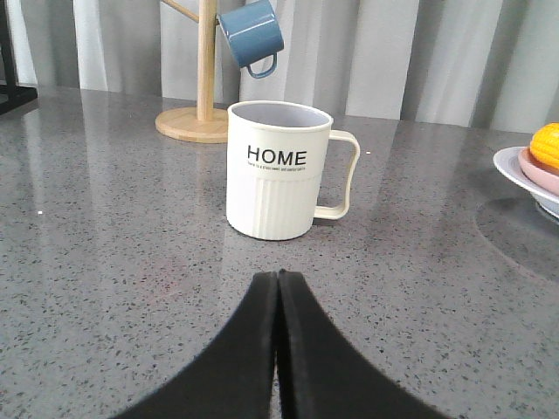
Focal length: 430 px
In the robot's view, is the cup at 278,170 wider than 83 millimetres?
A. No
B. Yes
B

Left or right: which way does the plate at 526,179 travel to reach the cup at 278,170 in this shot?
A. left
B. right
A

